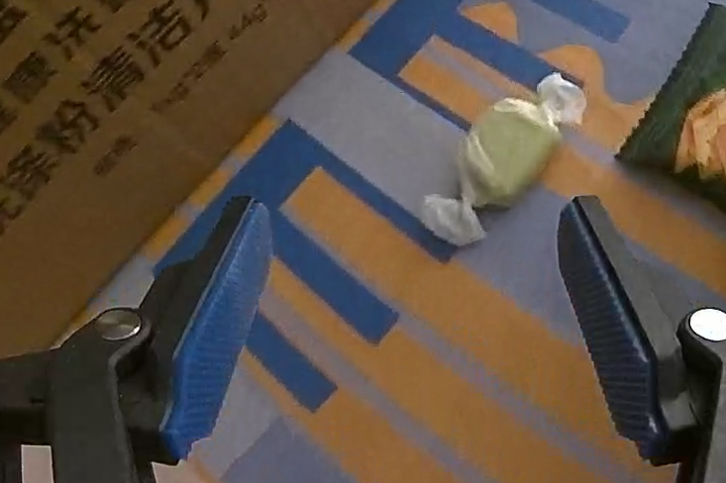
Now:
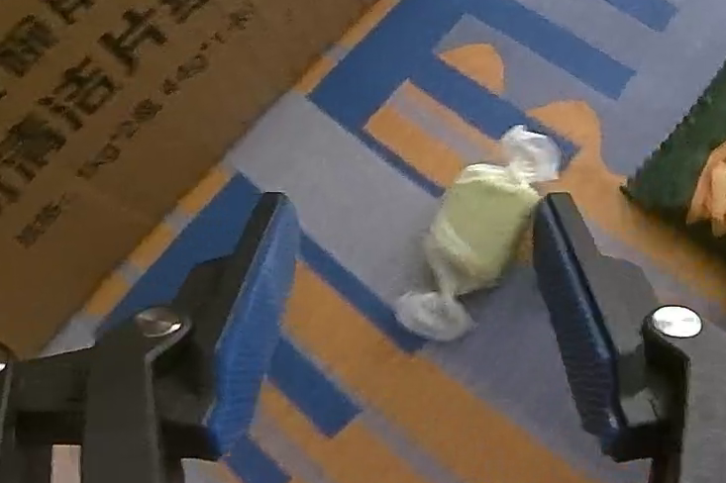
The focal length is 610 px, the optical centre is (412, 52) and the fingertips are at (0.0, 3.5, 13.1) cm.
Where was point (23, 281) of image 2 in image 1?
[93, 214]
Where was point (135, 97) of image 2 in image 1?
[205, 40]
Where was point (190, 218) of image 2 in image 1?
[242, 163]
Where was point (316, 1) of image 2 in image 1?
out of view
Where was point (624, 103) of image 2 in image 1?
[622, 45]
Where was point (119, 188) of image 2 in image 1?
[185, 127]
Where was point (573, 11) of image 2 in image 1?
out of view
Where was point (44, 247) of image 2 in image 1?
[116, 180]
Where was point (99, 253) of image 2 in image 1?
[162, 191]
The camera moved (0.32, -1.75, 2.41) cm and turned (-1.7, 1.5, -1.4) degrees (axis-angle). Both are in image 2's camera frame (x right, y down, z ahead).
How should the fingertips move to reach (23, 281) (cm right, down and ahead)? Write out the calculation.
In image 1: (93, 214)
Lens distortion: too large to triangulate
Estimated depth ~ 11.2 cm
Right of the camera ~ -8.9 cm
Down from the camera ~ 5.3 cm
Offset = (right, down, depth) - fingertips = (-8.9, 5.3, 11.2) - (0.0, 3.5, 13.1) = (-8.9, 1.8, -1.9) cm
Between the fingers? no
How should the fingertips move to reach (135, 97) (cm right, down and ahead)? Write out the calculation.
In image 1: (205, 40)
Lens distortion: large, but it mostly cancels out here
Without the rotation = (205, 40) rotated by (1.7, -1.5, 1.4) degrees = (187, 16)
Disparity in y = 16 - 97 = -81 px
Pixels from centre = 16 - 52 = -36 px
Depth = (focal length * move down - pixels from centre * move ahead) / disparity = (610 * (-1.75) - (-36) * 2.41) / (-81) = (-1067.5 - (-86.76)) / (-81) = -980.74 / (-81) = 12.1 cm
Right of the camera ~ -5.9 cm
Down from the camera ~ 1.0 cm
Offset = (right, down, depth) - fingertips = (-5.9, 1.0, 12.1) - (0.0, 3.5, 13.1) = (-5.9, -2.5, -1.0) cm
Between the fingers? no
